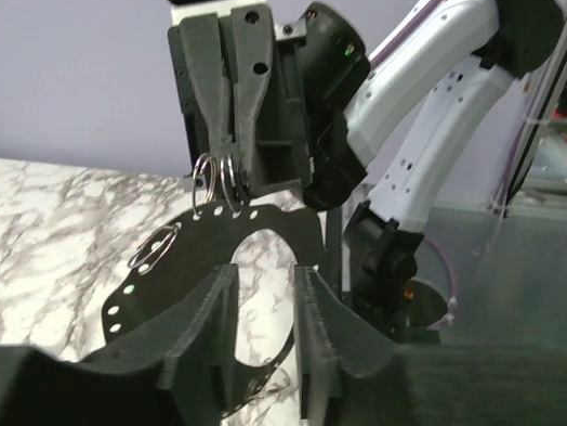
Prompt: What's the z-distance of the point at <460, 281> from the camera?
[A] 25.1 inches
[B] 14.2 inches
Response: [A] 25.1 inches

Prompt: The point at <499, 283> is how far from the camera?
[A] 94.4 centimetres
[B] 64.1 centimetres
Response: [B] 64.1 centimetres

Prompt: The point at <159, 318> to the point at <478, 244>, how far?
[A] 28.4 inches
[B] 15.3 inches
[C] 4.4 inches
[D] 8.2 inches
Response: [A] 28.4 inches

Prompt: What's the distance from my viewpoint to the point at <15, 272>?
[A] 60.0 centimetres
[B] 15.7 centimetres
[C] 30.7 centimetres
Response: [A] 60.0 centimetres

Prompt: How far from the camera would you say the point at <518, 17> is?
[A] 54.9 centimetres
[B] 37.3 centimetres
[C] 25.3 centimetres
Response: [B] 37.3 centimetres

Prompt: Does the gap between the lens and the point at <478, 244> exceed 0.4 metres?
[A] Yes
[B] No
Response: [A] Yes

